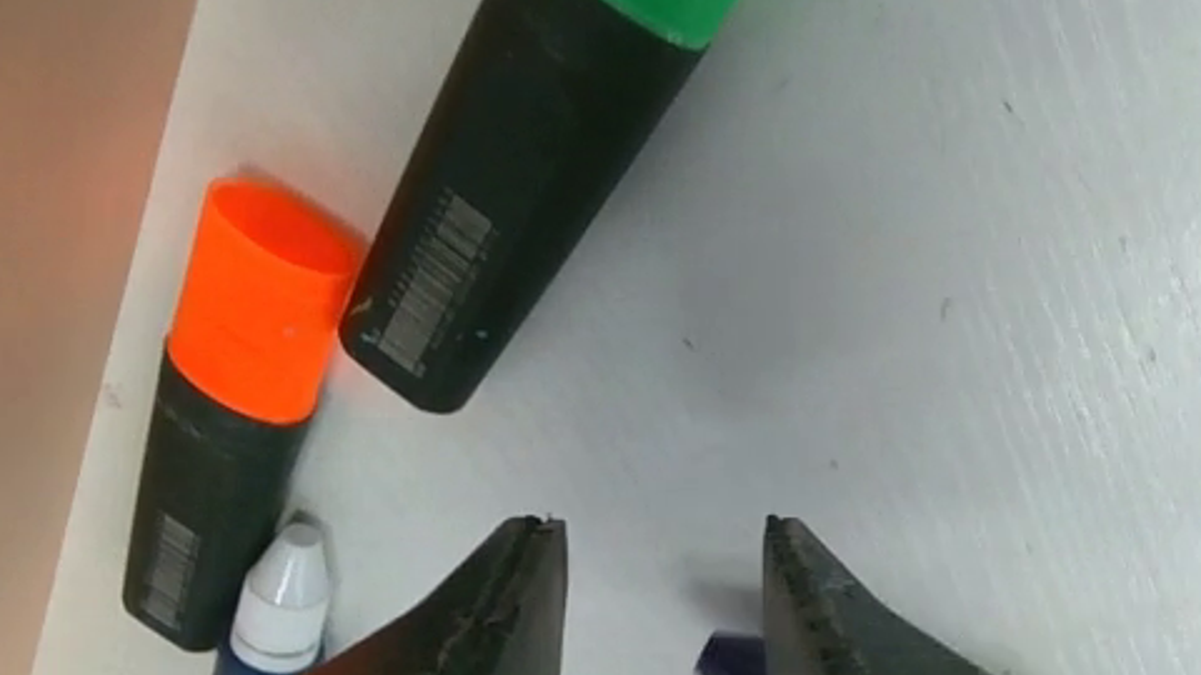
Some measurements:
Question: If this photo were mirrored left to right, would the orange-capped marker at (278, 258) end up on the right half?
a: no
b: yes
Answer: b

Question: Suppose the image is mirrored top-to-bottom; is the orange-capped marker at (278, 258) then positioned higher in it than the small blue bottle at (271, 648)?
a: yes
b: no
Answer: b

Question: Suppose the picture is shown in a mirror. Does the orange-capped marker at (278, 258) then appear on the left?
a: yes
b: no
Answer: b

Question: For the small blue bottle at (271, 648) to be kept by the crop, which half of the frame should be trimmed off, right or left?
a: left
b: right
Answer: b

